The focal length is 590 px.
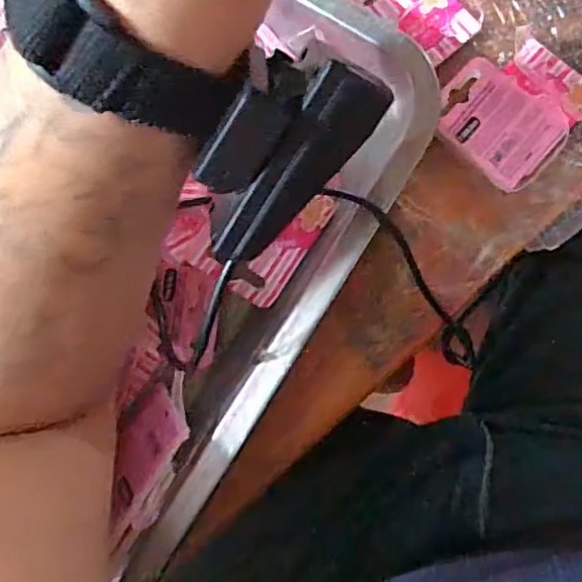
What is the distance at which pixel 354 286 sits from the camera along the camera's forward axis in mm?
286

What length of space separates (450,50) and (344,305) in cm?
14.1

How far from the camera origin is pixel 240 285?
278 mm

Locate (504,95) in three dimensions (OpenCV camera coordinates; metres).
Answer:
(0.109, -0.099, 0.273)

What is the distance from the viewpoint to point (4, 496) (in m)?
0.205

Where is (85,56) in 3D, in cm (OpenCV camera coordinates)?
(-4.8, -5.7, 14.1)

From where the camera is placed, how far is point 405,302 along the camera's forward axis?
0.941ft

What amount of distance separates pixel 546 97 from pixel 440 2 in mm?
75

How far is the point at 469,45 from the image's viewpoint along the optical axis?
0.279 metres

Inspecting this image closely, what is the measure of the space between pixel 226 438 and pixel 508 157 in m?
0.178

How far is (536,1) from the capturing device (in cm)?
27.5

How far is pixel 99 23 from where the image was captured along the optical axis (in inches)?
5.39

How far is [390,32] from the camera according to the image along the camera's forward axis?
0.798ft

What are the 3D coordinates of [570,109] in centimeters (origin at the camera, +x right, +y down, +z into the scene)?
(14.1, -9.1, 26.8)

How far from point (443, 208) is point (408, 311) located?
0.054 m

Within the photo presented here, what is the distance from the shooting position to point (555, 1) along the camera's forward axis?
27.4cm
